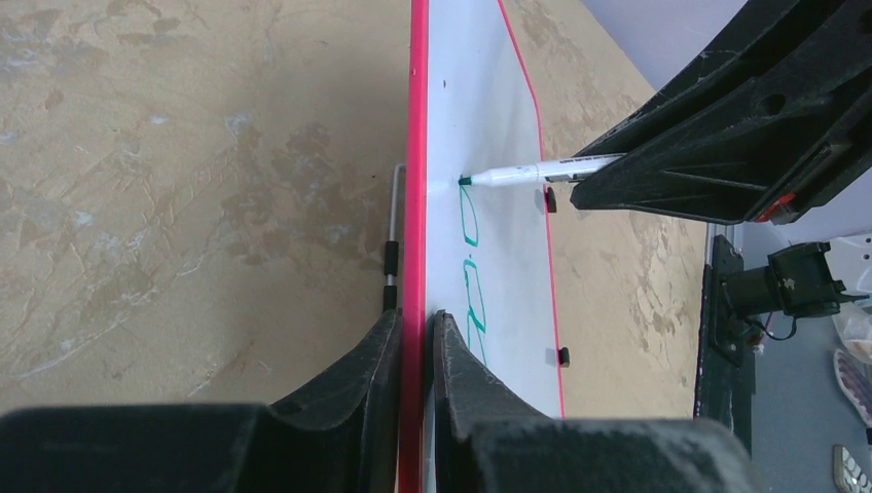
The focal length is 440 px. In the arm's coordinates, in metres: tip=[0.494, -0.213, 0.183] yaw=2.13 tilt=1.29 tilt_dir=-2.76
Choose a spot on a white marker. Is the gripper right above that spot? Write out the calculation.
White marker: pixel (565, 169)
Going straight down, the gripper lands at: (294, 375)
Offset right in the picture ~ 0.066 m
Offset up in the picture ~ 0.075 m
Picture right, in the arm's axes = (cos(yaw), sin(yaw)) = (cos(2.13), sin(2.13)) = (-0.531, 0.848)
Picture up, in the arm's axes = (-sin(yaw), cos(yaw)) = (-0.848, -0.531)
Move = offset right * picture right + offset up * picture up = 0.066 * (-0.531, 0.848) + 0.075 * (-0.848, -0.531) = (-0.099, 0.016) m
Target = tip + move = (0.494, -0.213) + (-0.099, 0.016) = (0.395, -0.197) m
Length of the move = sqrt((-0.099)**2 + 0.016**2) = 0.100 m
Lined up (within 0.02 m)? 0.100 >= 0.02, so no
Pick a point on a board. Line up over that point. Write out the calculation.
Board: pixel (476, 259)
Going straight down, the gripper lands at: (294, 375)
Offset right in the picture ~ 0.039 m
Offset up in the picture ~ 0.038 m
Picture right, in the arm's axes = (cos(yaw), sin(yaw)) = (cos(2.13), sin(2.13)) = (-0.531, 0.848)
Picture up, in the arm's axes = (-sin(yaw), cos(yaw)) = (-0.848, -0.531)
Move = offset right * picture right + offset up * picture up = 0.039 * (-0.531, 0.848) + 0.038 * (-0.848, -0.531) = (-0.053, 0.013) m
Target = tip + move = (0.494, -0.213) + (-0.053, 0.013) = (0.441, -0.200) m
Length of the move = sqrt((-0.053)**2 + 0.013**2) = 0.055 m
Lined up already (within 0.02 m)? 0.055 >= 0.02, so no
